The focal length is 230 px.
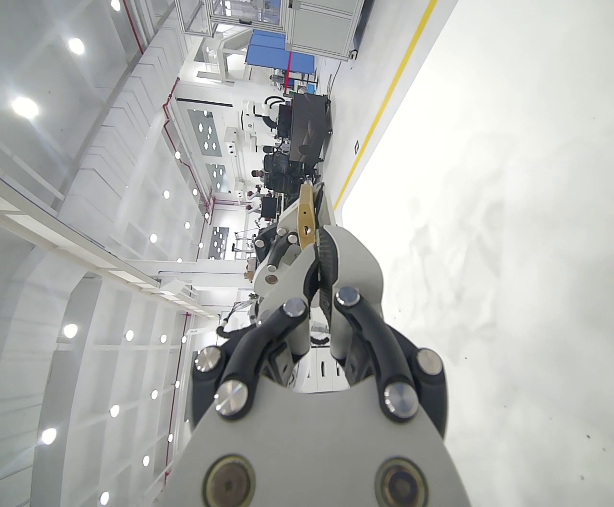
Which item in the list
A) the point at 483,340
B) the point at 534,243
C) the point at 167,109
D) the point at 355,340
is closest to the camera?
the point at 355,340

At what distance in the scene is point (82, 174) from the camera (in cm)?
288.6

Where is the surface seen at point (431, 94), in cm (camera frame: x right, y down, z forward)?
(18.3, -21.7, 33.4)

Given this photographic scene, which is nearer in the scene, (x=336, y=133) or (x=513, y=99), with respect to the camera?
(x=513, y=99)

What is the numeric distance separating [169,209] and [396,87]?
5.12 metres

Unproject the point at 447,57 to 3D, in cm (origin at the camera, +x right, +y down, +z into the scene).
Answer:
(19.0, -25.1, 30.0)

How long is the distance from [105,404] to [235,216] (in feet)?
15.79

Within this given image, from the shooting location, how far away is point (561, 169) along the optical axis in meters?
0.17

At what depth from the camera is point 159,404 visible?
4.83m

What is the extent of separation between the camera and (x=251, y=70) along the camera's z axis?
5.24 meters

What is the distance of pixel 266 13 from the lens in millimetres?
2384

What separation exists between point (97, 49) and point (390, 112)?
14.644 feet

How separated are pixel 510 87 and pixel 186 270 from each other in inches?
201.70

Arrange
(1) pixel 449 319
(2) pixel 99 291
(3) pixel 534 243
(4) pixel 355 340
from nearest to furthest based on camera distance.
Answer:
(4) pixel 355 340
(3) pixel 534 243
(1) pixel 449 319
(2) pixel 99 291

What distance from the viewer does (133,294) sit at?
407.2cm

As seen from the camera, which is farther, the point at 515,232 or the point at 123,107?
the point at 123,107

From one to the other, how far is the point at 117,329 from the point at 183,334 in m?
2.65

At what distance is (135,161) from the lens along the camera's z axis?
3773 mm

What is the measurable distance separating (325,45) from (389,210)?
122.23 inches

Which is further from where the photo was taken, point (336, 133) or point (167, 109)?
point (167, 109)

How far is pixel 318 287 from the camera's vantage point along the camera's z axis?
122 millimetres

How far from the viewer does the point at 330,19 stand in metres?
2.38

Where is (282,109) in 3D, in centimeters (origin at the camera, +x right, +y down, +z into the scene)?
(-43.8, -216.6, 376.6)
